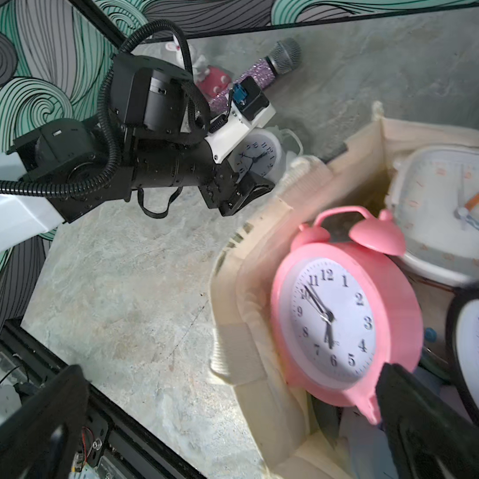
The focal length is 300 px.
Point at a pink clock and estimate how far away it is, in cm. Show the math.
Pixel: (340, 317)
Endpoints: (273, 336), (417, 301)
Size in pixels = √((417 − 273)² + (336 − 301)²) = 148 px
Physical size ≈ 10.7 cm
Depth = focal length × physical size ÷ size in pixels = 300 × 10.7 ÷ 148 = 21.7 cm
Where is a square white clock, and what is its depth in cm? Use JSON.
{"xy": [468, 212], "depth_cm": 20.1}
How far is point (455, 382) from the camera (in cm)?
19.8
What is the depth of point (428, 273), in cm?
20.7
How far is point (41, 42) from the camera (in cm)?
67.0
